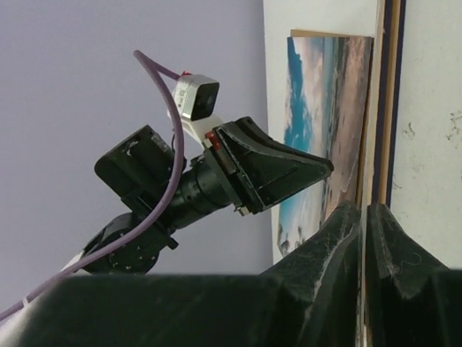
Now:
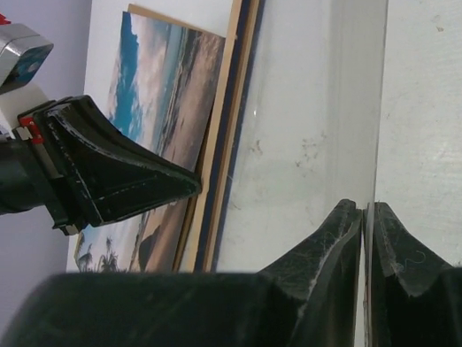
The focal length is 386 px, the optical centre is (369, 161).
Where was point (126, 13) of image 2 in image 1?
[289, 38]
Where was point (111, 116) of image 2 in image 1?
[289, 125]
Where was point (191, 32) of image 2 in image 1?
[341, 39]
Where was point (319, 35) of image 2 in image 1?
[453, 11]
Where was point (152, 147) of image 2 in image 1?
[322, 145]
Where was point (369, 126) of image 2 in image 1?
out of view
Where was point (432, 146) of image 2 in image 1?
out of view
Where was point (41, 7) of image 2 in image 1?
[232, 50]
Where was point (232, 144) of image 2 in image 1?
[387, 130]
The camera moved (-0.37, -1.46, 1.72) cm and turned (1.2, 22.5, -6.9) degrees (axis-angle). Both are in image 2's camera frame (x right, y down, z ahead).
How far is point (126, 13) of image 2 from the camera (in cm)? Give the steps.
Match in image 1: (289, 38)
Lens distortion: small
Corrected for the turn = (289, 38) rotated by (-1.2, -22.5, 6.9) degrees = (128, 6)
Disparity in y = 6 - 13 = -7 px, too small to triangulate
Estimated depth ~ 53.3 cm
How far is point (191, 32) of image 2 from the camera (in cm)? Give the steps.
Match in image 1: (341, 39)
Lens distortion: small
Corrected for the turn = (341, 39) rotated by (-1.2, -22.5, 6.9) degrees = (193, 23)
Disparity in y = 23 - 32 = -9 px, too small to triangulate
Estimated depth ~ 41.4 cm
